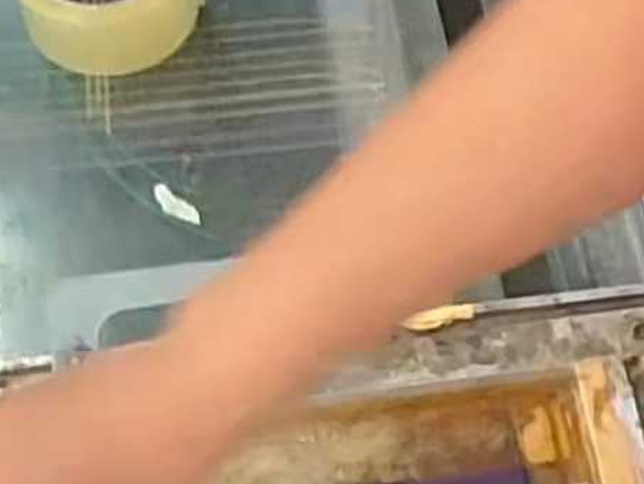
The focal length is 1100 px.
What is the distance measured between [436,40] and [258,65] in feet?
0.348

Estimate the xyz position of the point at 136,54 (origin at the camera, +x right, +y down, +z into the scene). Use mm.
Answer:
(-106, -107, 629)

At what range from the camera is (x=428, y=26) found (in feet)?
2.142

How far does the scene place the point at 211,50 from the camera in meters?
0.643

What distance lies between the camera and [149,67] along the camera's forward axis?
0.635 meters

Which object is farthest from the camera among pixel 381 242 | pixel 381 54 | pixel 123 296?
pixel 381 54

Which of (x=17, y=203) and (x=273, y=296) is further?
(x=17, y=203)

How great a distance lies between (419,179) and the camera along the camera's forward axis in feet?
1.141

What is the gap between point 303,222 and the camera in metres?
0.371

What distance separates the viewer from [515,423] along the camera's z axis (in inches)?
21.53

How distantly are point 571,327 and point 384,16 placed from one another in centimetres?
23.0

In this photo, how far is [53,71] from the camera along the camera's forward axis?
63.4 cm

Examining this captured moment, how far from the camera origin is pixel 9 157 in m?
0.608

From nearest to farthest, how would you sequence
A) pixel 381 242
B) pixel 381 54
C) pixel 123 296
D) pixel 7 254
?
pixel 381 242, pixel 123 296, pixel 7 254, pixel 381 54

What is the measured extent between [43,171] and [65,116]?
0.120ft

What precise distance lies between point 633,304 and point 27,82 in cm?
35.7

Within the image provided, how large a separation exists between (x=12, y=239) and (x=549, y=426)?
0.968ft

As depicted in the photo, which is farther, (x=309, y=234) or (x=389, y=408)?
(x=389, y=408)

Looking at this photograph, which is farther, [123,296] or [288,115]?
[288,115]

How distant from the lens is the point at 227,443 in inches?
15.00

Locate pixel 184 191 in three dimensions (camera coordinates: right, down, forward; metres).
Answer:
(-0.075, -0.028, 0.605)

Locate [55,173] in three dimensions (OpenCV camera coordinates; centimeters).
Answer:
(-14.6, -3.8, 60.5)

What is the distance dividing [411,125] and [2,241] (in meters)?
0.312
